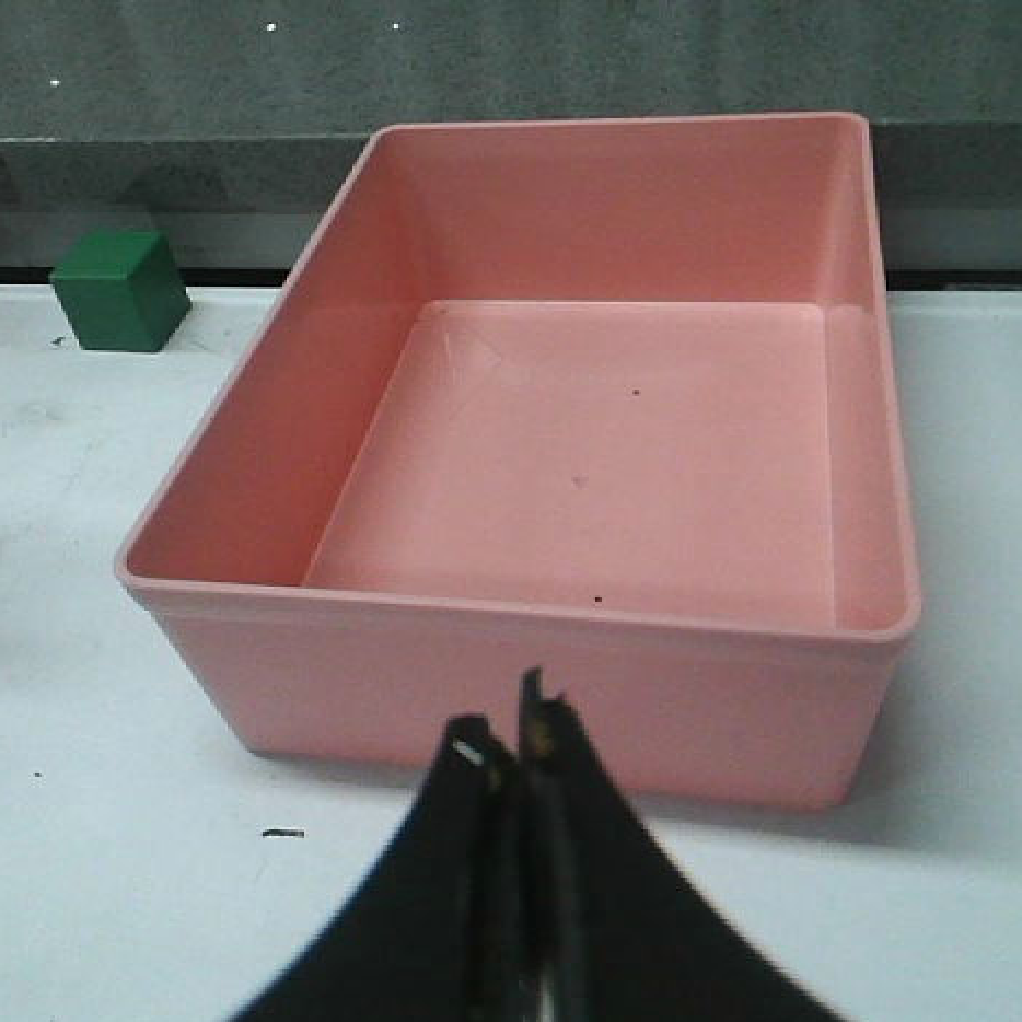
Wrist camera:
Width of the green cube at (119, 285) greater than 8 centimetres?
No.
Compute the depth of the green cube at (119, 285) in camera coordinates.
58.1 centimetres or so.
